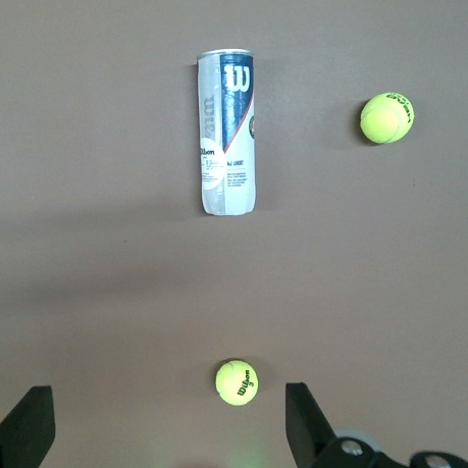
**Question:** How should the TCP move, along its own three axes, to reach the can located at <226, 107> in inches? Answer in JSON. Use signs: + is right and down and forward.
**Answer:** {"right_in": 2.1, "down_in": -7.7, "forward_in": 14.3}

